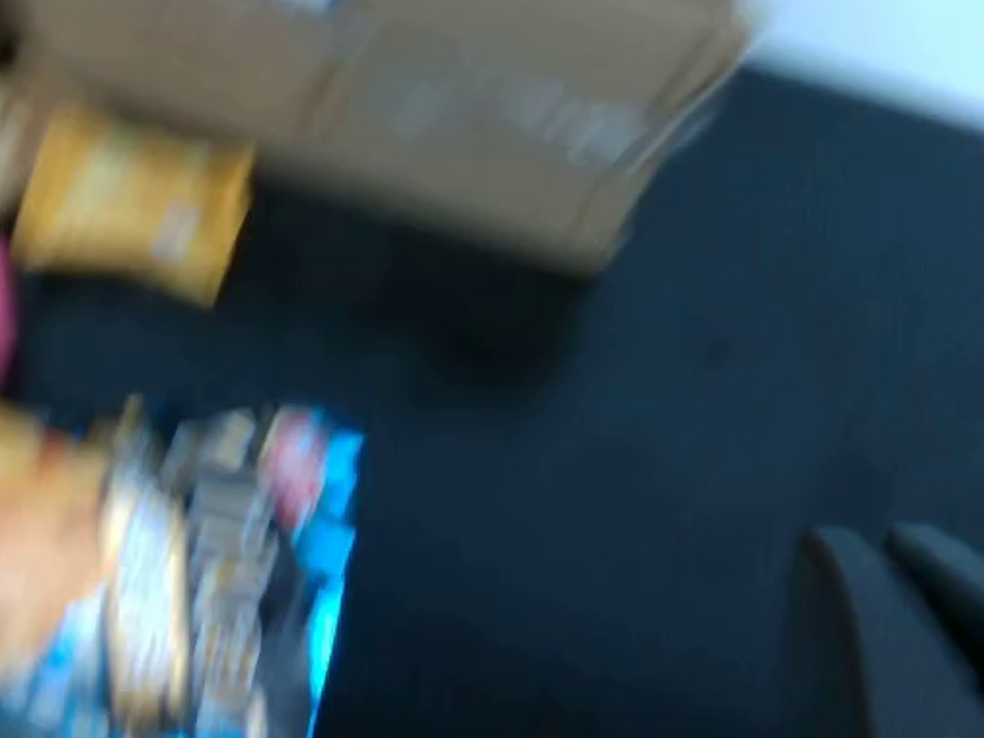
The width of the yellow bag at (131, 201) is 9 cm.
Seen from the camera, the yellow bag at (131, 201) lies at a depth of 50 cm.
